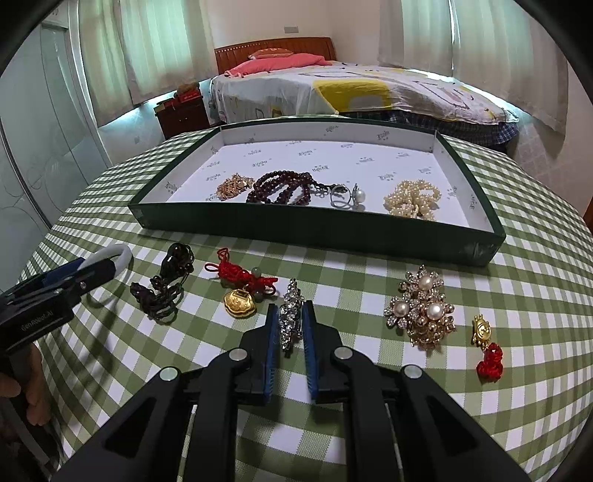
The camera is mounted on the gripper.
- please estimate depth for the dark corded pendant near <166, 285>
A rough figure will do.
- 15 cm
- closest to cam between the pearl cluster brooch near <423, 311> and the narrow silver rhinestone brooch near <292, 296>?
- the pearl cluster brooch
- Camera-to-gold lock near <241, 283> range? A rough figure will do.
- 14 cm
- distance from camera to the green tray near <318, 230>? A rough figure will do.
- 15 cm
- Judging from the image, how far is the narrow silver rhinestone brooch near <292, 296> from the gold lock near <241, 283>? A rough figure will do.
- 3 cm
